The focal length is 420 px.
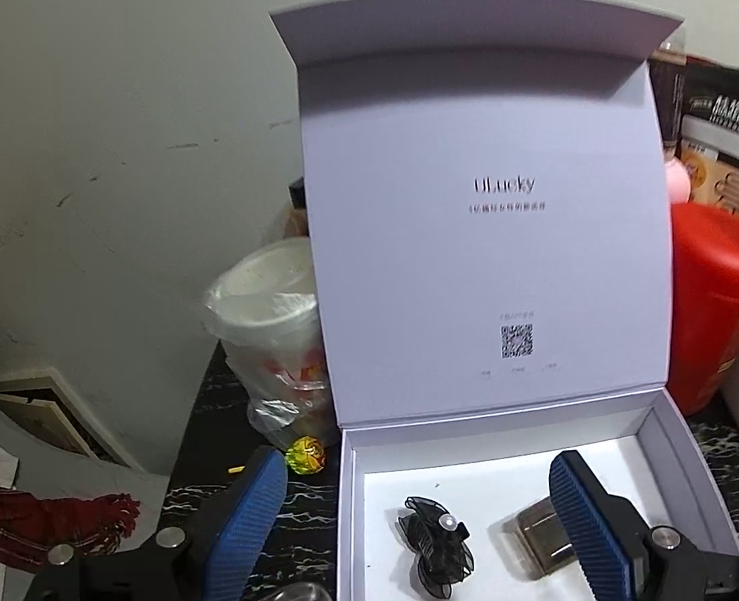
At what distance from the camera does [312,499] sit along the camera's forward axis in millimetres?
273

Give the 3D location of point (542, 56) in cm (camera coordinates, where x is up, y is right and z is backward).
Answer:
(15.2, 10.0, -20.6)

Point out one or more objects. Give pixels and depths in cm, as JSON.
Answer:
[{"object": "black hair clip", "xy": [437, 544], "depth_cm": 19.9}]

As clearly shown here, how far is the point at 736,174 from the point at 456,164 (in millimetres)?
253

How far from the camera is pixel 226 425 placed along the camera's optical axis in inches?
13.47

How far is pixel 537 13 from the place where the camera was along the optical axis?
0.170 meters

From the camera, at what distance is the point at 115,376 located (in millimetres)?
605

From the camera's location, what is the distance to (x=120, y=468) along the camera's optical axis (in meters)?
0.637

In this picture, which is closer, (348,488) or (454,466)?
(348,488)

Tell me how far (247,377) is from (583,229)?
0.762ft

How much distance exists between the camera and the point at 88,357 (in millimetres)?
581

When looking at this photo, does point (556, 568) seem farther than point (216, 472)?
No

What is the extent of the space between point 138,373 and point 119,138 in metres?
0.377

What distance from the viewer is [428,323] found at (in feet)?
0.771

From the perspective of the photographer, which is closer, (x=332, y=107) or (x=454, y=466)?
(x=332, y=107)

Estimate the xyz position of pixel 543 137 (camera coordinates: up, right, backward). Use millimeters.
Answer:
(97, 98, -213)

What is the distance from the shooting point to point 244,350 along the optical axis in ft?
0.822

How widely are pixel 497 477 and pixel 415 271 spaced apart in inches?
6.05
